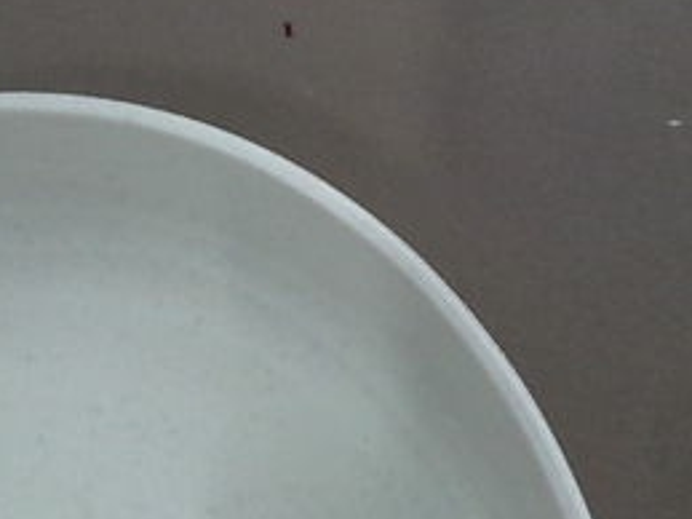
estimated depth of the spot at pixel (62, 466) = 20.9 cm
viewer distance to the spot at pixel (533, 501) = 18.0 cm
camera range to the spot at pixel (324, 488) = 19.5 cm
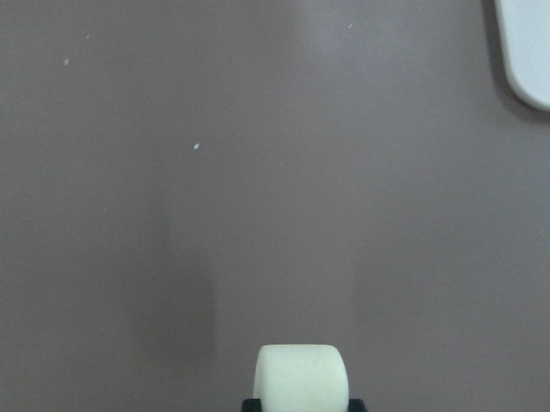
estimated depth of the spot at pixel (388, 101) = 31.3 cm
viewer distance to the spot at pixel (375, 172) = 29.6 cm
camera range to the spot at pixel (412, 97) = 31.7 cm
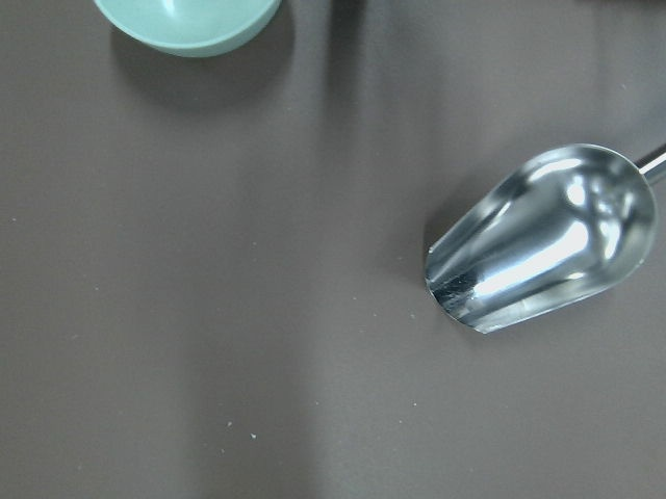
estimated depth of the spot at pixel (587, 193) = 31.4 cm
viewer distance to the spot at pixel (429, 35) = 34.9 cm
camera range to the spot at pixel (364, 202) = 34.7 cm
